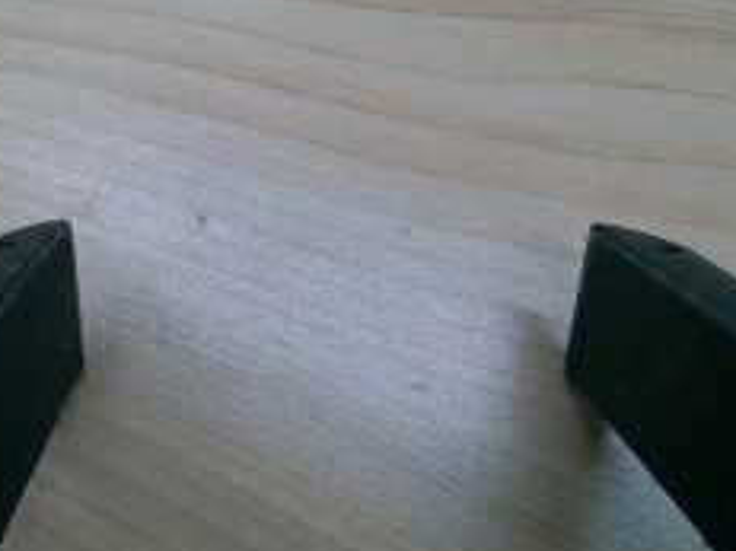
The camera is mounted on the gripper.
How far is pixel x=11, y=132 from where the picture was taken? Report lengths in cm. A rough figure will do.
16 centimeters
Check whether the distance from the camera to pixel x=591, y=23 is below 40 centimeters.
yes
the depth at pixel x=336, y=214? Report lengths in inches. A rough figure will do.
6 inches
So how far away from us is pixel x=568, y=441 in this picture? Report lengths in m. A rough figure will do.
0.14 meters
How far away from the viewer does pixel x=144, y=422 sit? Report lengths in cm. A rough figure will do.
13 centimeters
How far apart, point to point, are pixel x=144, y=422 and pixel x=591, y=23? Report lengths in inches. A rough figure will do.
6 inches
